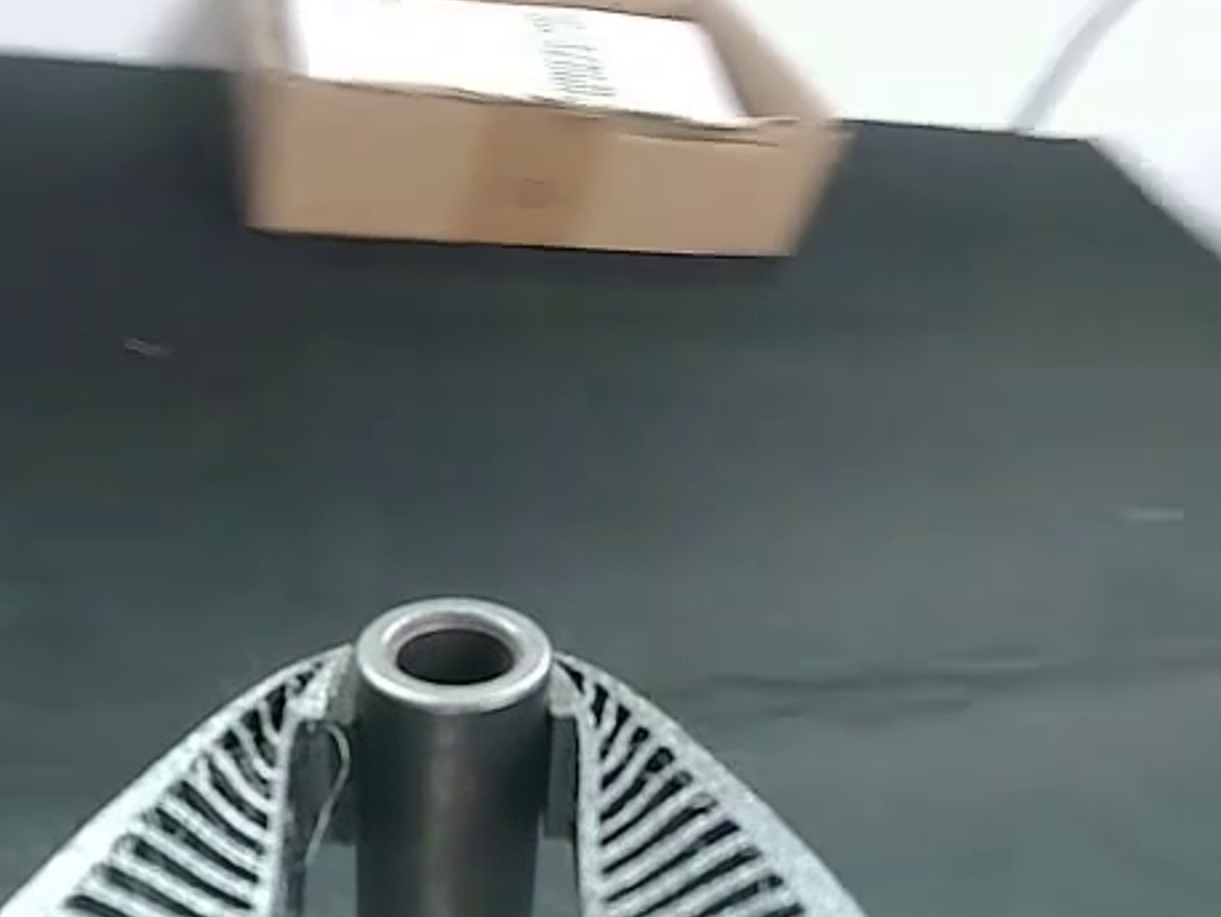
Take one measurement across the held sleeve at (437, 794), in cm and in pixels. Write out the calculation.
True span ≈ 2.0 cm
Edge pixels: (350, 794), (547, 794)
Apparent span = 547 - 350 = 197 px
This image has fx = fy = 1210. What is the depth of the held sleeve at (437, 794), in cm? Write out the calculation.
Distance = focal length × true span / apparent span = 1210 × 2.0 / 197 = 12.3 cm
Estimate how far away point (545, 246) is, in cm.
51.2
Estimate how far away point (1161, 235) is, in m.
0.650
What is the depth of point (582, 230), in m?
0.506
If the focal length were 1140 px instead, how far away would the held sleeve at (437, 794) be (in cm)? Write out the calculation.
Distance = focal length × true span / apparent span = 1140 × 2.0 / 197 = 11.6 cm
